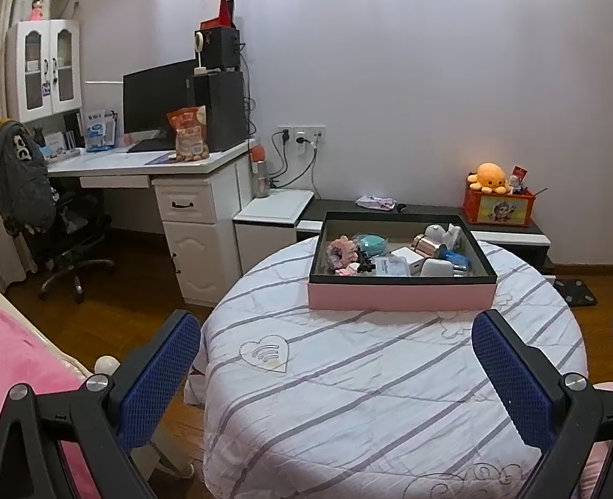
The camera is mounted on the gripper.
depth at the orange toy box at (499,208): 133.1cm
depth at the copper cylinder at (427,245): 55.3cm
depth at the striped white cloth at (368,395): 34.1cm
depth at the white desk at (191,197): 131.2cm
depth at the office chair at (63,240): 149.4cm
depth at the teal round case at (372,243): 58.8cm
